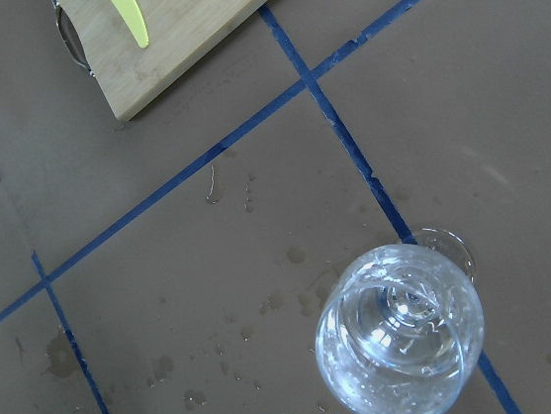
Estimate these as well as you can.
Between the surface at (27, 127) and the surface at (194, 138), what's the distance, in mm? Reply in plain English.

They're about 241 mm apart.

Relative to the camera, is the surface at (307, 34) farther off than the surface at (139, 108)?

No.

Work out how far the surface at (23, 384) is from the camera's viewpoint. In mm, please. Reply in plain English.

Close to 583 mm.

